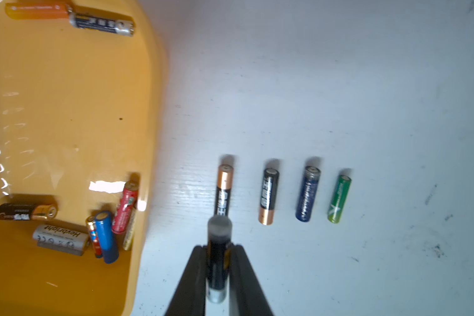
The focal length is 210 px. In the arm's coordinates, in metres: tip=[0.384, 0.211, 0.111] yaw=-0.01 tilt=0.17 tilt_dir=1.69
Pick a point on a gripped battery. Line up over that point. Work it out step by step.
Gripped battery: pixel (217, 261)
Spot straight below the gripper: (215, 256)
Offset right in the picture: about 0.001 m
Offset up in the picture: about 0.005 m (measured in the arm's xy plane; from this camera angle, the point appears below the landing spot)
Picture right, in the arm's axes = (cos(yaw), sin(yaw)) = (cos(-0.01), sin(-0.01)) = (1.000, -0.010)
Picture up, in the arm's axes = (-sin(yaw), cos(yaw)) = (0.010, 1.000)
Move = offset right * picture right + offset up * picture up = 0.001 * (1.000, -0.010) + 0.005 * (0.010, 1.000) = (0.001, 0.005) m
Target = tip + move = (0.384, 0.211) + (0.001, 0.005) = (0.385, 0.216) m
Length of the move = sqrt(0.001^2 + 0.005^2) = 0.005 m
Lined up already (within 0.02 m)? 0.005 < 0.02, so yes
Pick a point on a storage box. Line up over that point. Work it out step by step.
Storage box: pixel (50, 105)
Spot straight below the gripper: (215, 256)
Offset right in the picture: about -0.139 m
Offset up in the picture: about 0.047 m
Picture right, in the arm's axes = (cos(yaw), sin(yaw)) = (cos(-0.01), sin(-0.01)) = (1.000, -0.010)
Picture up, in the arm's axes = (-sin(yaw), cos(yaw)) = (0.010, 1.000)
Move = offset right * picture right + offset up * picture up = -0.139 * (1.000, -0.010) + 0.047 * (0.010, 1.000) = (-0.139, 0.048) m
Target = tip + move = (0.384, 0.211) + (-0.139, 0.048) = (0.245, 0.259) m
Length of the move = sqrt((-0.139)^2 + 0.048^2) = 0.147 m
Lined up already (within 0.02 m)? 0.147 >= 0.02, so no
